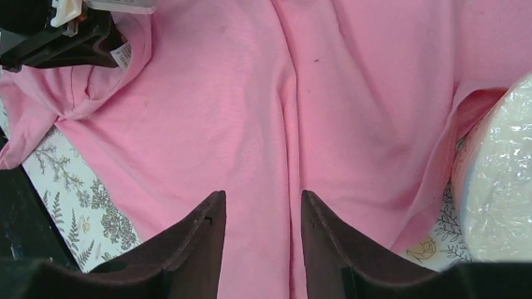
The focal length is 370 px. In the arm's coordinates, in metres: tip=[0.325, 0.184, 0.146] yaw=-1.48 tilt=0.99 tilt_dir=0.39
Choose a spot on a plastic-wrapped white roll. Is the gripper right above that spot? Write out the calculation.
Plastic-wrapped white roll: pixel (510, 165)
Going straight down, the gripper lands at: (338, 187)
Offset right in the picture ≈ 0.091 m
Offset up in the picture ≈ 0.013 m
Picture right, in the arm's axes = (cos(yaw), sin(yaw)) = (cos(-1.48), sin(-1.48)) = (0.091, -0.996)
Picture up, in the arm's axes = (-sin(yaw), cos(yaw)) = (0.996, 0.091)
Move = offset right * picture right + offset up * picture up = 0.091 * (0.091, -0.996) + 0.013 * (0.996, 0.091) = (0.021, -0.089) m
Goal = tip + move = (0.325, 0.184) + (0.021, -0.089) = (0.346, 0.095) m
Length of the move = sqrt(0.021^2 + (-0.089)^2) = 0.091 m
Lined up (within 0.02 m)? 0.091 >= 0.02, so no
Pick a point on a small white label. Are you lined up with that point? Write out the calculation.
Small white label: pixel (121, 54)
Going straight down, the gripper lands at: (338, 187)
Offset right in the picture ≈ -0.182 m
Offset up in the picture ≈ 0.114 m
Picture right, in the arm's axes = (cos(yaw), sin(yaw)) = (cos(-1.48), sin(-1.48)) = (0.091, -0.996)
Picture up, in the arm's axes = (-sin(yaw), cos(yaw)) = (0.996, 0.091)
Move = offset right * picture right + offset up * picture up = -0.182 * (0.091, -0.996) + 0.114 * (0.996, 0.091) = (0.097, 0.192) m
Goal = tip + move = (0.325, 0.184) + (0.097, 0.192) = (0.422, 0.376) m
Length of the move = sqrt(0.097^2 + 0.192^2) = 0.215 m
Lined up (within 0.02 m)? 0.215 >= 0.02, so no
